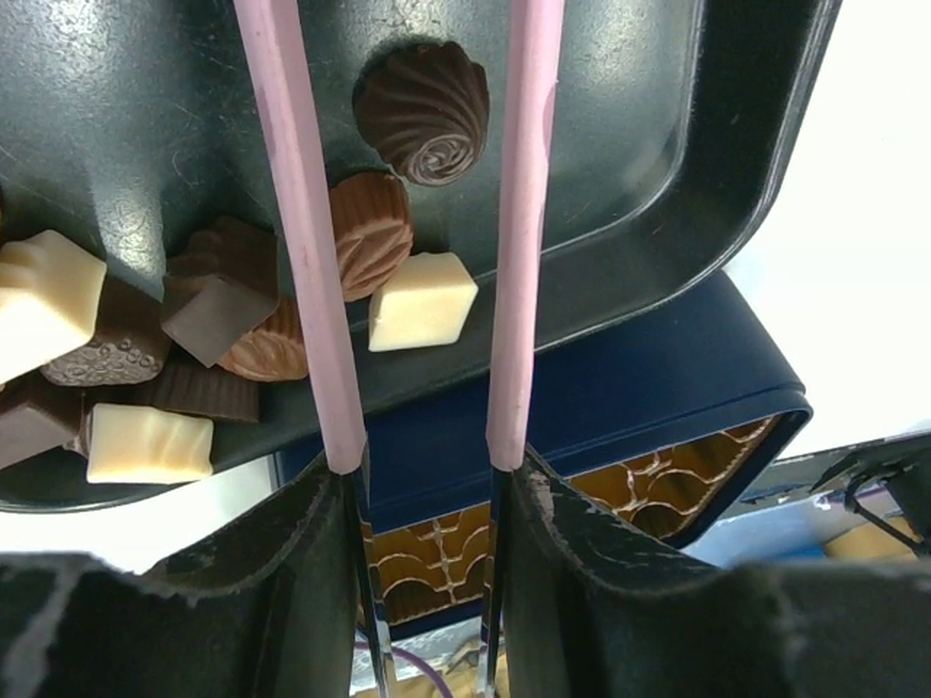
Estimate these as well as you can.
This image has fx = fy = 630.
Side to side, the width of the chocolate seen at <421, 105> is about 2.8 cm.
The 3D distance between the chocolate seen at <421, 105> and the brown gridded insert seen at <696, 468> comes to 21.9 cm.
Measured from the camera, the black tray seen at <82, 93> is 11.8 cm away.
The brown gridded insert seen at <696, 468> has a depth from the camera of 28.0 cm.
